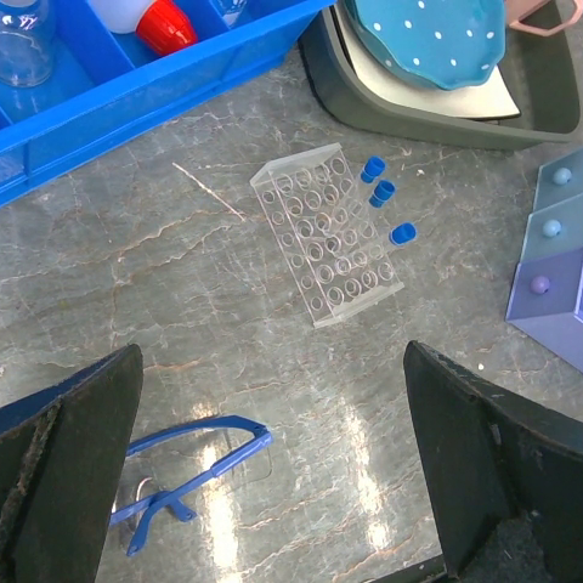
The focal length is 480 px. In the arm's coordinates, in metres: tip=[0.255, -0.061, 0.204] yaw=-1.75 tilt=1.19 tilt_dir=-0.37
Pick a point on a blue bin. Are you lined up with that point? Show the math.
Blue bin: pixel (109, 90)
Spot straight below the gripper: (149, 389)
Error right in the picture ≈ -0.050 m
Error up in the picture ≈ 0.153 m
Picture right, in the arm's axes = (cos(yaw), sin(yaw)) = (cos(-1.75), sin(-1.75)) = (-0.178, -0.984)
Picture up, in the arm's axes = (-sin(yaw), cos(yaw)) = (0.984, -0.178)
Move = error right * picture right + error up * picture up = -0.050 * (-0.178, -0.984) + 0.153 * (0.984, -0.178) = (0.159, 0.022) m
Goal = tip + move = (0.255, -0.061) + (0.159, 0.022) = (0.414, -0.039) m
Length of the move = sqrt(0.159^2 + 0.022^2) = 0.161 m
Lined up (within 0.02 m)? 0.161 >= 0.02, so no
